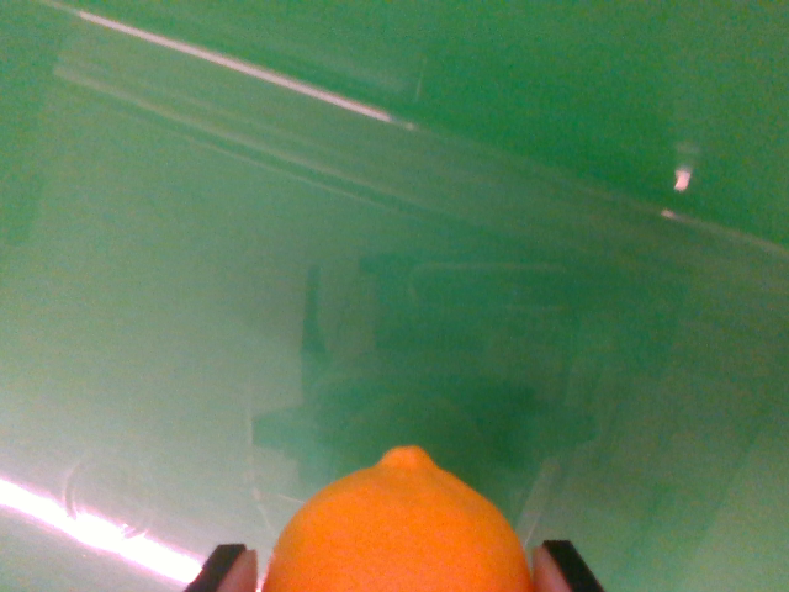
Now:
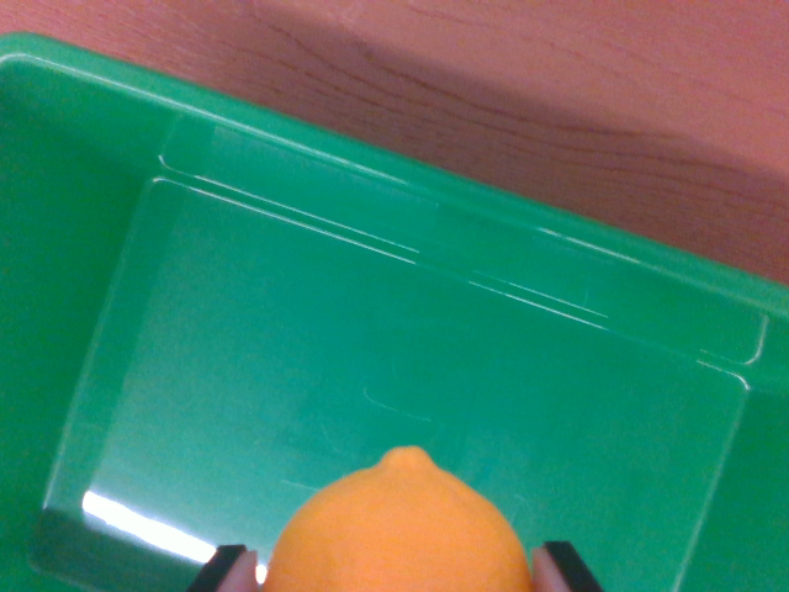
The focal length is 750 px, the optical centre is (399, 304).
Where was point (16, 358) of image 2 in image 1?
out of view
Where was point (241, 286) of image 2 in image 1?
[82, 193]
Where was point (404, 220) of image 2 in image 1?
out of view
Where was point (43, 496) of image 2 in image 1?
out of view
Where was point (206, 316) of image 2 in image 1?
[9, 256]
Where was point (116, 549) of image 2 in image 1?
out of view
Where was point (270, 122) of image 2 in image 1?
out of view
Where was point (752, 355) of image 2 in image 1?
out of view
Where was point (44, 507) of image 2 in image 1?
out of view
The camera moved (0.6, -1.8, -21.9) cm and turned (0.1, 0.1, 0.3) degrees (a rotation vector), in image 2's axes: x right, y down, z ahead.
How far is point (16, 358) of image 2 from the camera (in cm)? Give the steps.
In image 1: out of view, so can't triangulate
Depth ≈ 36.1 cm
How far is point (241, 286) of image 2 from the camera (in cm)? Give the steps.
In image 1: (82, 193)
Lens distortion: small
Without the rotation = (82, 193) rotated by (-0.1, -0.1, -0.3) degrees = (80, 196)
Parallax in x = 80 - 241 = -161 px
Pixels from centre = 80 - 399 = -319 px
Depth = (focal length · move right - pixels from centre · move ahead) / parallax = (750 · 0.6 - (-319) · (-21.9)) / (-161) = (450 - 6986.1) / (-161) = -6536.1 / (-161) = 40.6 cm
